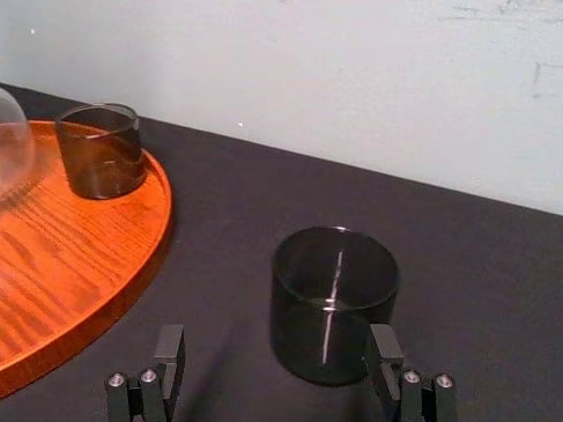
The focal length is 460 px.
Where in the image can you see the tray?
(119, 265)

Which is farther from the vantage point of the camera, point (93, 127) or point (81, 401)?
point (93, 127)

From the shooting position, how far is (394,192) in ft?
1.35

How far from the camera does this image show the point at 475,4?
13.75 inches

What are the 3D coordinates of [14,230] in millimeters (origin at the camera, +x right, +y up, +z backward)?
(-203, -15, -335)

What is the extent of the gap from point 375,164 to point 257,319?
22.7 centimetres

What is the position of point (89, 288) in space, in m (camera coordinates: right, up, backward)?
(-0.124, -0.050, -0.288)

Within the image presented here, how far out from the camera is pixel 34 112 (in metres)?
0.53

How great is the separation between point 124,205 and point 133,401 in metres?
0.24

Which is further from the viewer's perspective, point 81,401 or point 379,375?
point 81,401

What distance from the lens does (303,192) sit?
1.325 feet

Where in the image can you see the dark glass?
(333, 300)

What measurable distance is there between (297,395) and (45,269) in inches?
7.38

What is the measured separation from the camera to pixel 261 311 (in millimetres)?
286

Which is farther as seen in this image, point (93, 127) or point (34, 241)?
point (93, 127)

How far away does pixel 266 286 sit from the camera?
1.002 feet

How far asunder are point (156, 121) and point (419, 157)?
0.961 feet

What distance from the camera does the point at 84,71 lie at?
21.13 inches

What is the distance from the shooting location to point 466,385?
249mm
